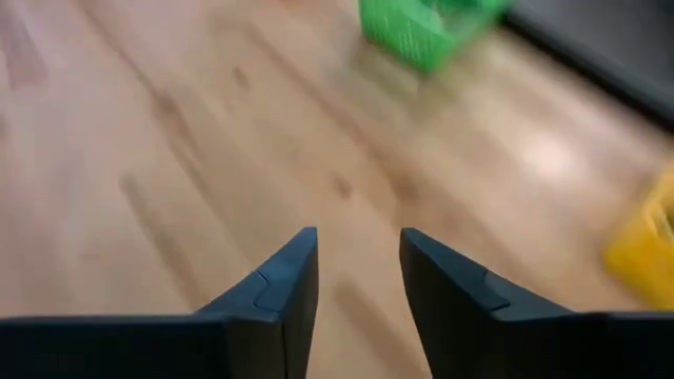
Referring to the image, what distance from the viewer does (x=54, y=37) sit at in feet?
1.043

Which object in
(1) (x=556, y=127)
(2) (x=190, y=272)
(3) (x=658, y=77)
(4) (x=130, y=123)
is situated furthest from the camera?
(3) (x=658, y=77)

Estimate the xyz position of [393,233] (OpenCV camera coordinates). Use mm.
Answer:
(40, 31, 242)

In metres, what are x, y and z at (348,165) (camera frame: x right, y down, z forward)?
(0.009, -0.018, 0.269)

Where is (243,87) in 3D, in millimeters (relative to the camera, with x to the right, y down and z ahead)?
(-82, -89, 304)

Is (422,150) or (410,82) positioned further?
(410,82)

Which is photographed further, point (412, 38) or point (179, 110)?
point (412, 38)

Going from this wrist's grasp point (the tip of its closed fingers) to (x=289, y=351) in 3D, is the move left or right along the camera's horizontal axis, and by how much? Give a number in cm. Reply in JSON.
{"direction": "left", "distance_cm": 1.9}

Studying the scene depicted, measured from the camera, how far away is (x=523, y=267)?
236mm

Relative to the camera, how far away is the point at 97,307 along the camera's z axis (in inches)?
7.89

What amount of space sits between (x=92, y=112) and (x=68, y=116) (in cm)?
1.7

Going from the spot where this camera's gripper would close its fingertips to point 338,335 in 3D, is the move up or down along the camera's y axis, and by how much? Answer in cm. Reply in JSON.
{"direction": "down", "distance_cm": 6.8}

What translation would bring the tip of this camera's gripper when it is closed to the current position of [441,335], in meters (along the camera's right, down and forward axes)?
(0.014, 0.015, -0.030)

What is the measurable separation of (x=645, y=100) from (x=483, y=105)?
15.4 cm

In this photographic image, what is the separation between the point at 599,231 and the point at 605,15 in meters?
0.286

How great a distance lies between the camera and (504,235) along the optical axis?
0.248m

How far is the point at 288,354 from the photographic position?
62 millimetres

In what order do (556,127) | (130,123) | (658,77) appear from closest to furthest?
(130,123) → (556,127) → (658,77)

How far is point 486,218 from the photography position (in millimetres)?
254

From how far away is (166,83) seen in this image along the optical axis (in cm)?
29.9

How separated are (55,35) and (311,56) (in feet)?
0.786

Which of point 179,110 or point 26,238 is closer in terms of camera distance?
point 26,238

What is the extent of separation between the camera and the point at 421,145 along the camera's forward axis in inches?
11.27

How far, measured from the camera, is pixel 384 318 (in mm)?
211

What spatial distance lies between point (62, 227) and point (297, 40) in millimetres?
255

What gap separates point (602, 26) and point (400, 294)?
1.260ft

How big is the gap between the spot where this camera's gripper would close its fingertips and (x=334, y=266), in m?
0.121
